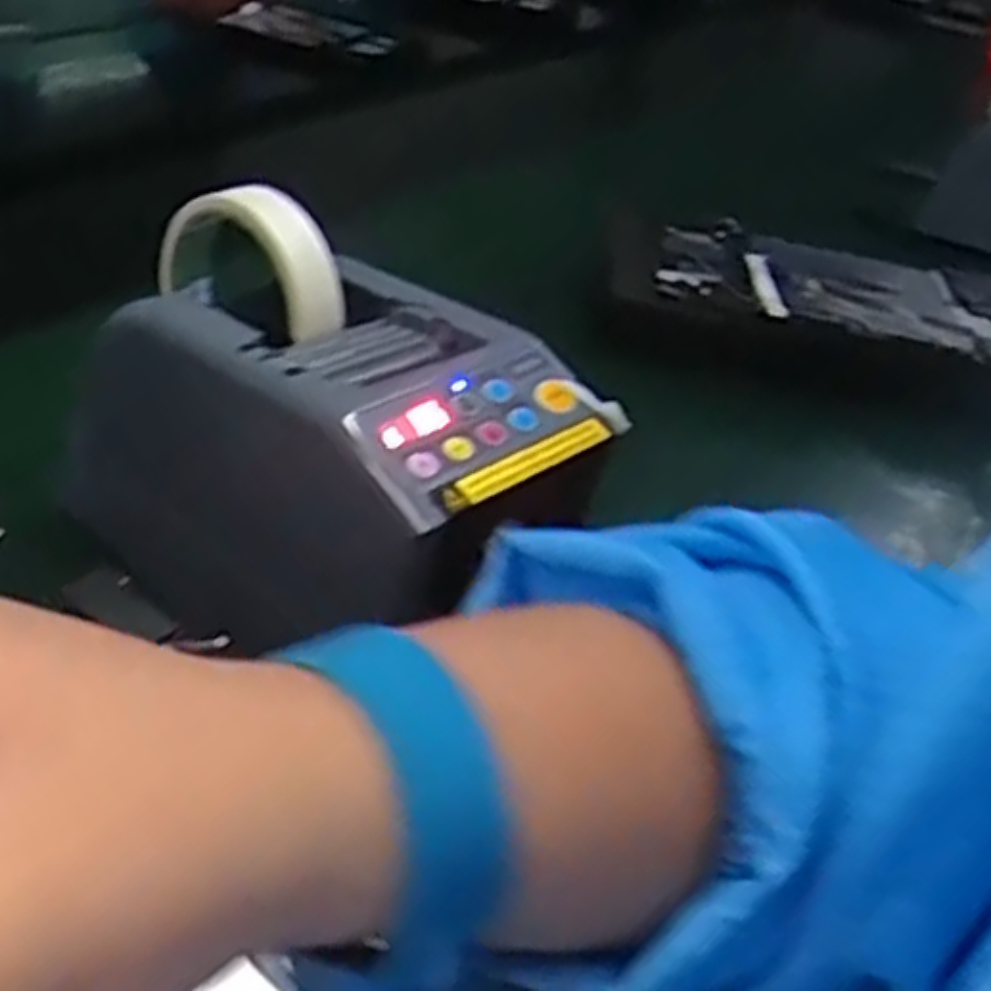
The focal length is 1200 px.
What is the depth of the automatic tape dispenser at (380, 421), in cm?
47.0
